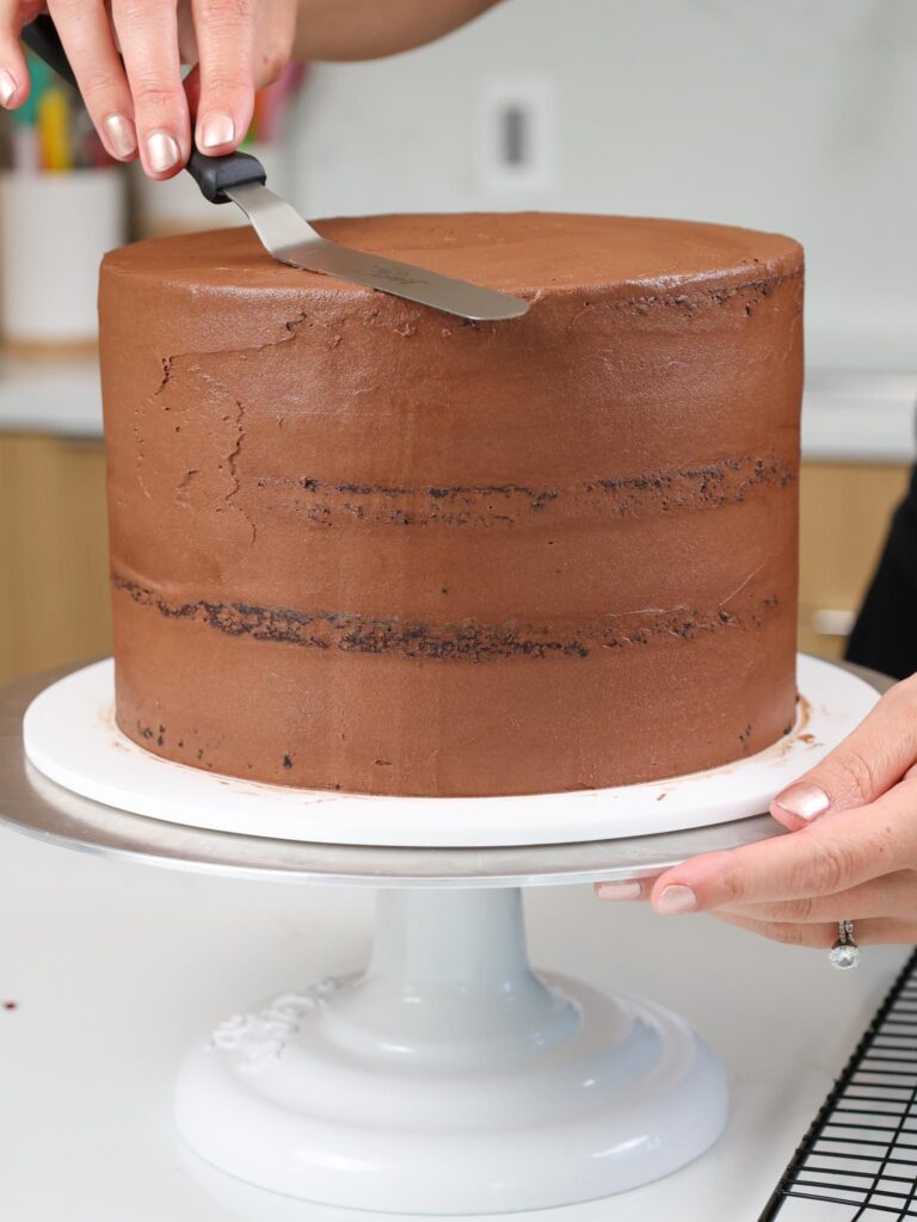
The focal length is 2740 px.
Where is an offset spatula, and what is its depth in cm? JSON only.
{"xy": [297, 233], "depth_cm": 78.4}
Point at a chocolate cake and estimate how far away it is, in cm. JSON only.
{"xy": [457, 507], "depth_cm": 76.0}
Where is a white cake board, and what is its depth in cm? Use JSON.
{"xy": [385, 820], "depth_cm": 75.0}
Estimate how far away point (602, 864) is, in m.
0.73
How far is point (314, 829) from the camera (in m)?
0.75
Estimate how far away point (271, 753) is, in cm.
78.9
